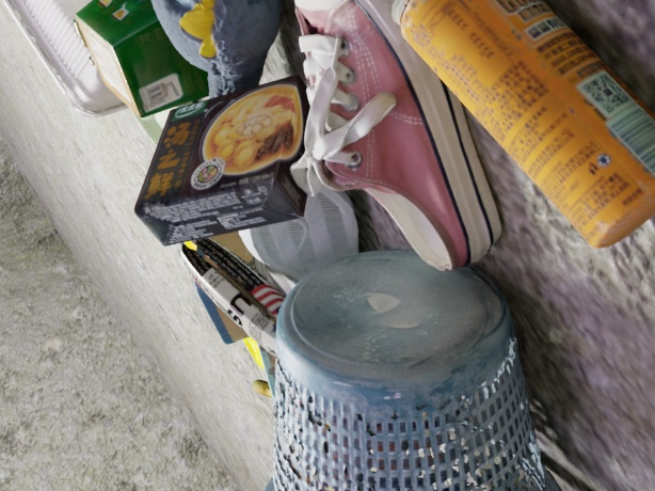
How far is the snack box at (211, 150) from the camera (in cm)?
69.4
